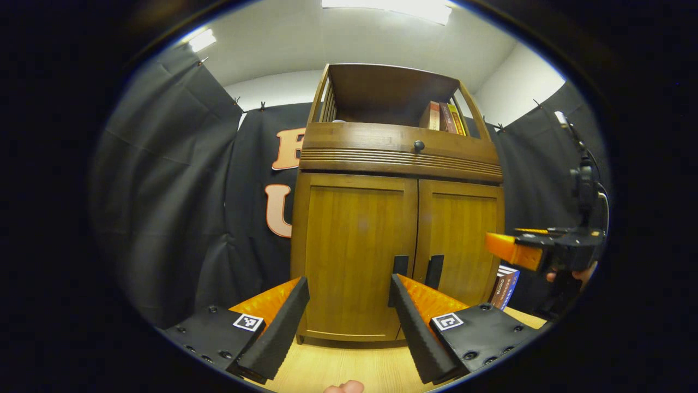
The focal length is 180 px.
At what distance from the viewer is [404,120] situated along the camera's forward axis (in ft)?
2.805

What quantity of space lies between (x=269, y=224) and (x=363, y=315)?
74.4cm

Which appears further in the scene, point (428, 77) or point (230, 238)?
point (230, 238)

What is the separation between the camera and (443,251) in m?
0.362

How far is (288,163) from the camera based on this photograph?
91.8 cm

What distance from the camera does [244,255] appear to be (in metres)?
0.853

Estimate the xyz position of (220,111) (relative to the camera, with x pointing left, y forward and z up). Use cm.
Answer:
(79.8, 74.3, 62.1)

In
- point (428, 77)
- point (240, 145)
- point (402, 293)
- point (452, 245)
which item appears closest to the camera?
point (402, 293)

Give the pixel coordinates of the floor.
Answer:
[349, 370]

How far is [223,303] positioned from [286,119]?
1.349m

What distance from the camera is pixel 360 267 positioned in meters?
0.359

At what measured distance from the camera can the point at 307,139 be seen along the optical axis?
1.376 ft

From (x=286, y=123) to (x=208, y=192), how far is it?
68.9 cm

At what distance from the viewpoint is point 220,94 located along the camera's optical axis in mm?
676

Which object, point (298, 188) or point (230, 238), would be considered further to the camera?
point (230, 238)

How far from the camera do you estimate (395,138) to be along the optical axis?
1.329ft

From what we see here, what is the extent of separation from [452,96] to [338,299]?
39.92 inches

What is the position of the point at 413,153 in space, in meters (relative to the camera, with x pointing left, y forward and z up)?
(-0.160, 0.393, 0.126)
